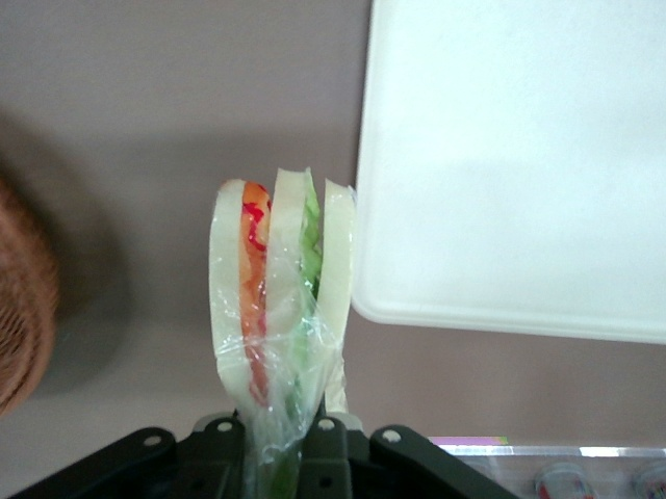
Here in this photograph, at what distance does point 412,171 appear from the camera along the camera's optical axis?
0.995 ft

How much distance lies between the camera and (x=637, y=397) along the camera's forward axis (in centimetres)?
38.1

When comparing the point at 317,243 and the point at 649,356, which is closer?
the point at 317,243

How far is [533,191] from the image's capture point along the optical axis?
1.006 feet

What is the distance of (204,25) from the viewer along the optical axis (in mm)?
273

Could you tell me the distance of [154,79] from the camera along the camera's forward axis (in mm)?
287

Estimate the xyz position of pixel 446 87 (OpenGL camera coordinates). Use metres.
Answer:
(0.078, 0.117, -0.281)

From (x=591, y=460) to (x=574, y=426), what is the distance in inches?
1.95

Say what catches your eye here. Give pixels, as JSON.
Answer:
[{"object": "clear-wrapped sandwich", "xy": [279, 291]}]

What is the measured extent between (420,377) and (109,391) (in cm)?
30.7

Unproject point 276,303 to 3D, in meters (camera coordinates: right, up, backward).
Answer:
(-0.019, -0.016, -0.131)

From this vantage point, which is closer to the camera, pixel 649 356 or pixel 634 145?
pixel 634 145

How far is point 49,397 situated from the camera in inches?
15.95

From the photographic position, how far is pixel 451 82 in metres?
0.279

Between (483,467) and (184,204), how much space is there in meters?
0.392

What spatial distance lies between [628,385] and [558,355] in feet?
0.257

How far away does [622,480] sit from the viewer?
420mm

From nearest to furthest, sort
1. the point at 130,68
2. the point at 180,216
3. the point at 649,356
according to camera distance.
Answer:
the point at 130,68
the point at 180,216
the point at 649,356
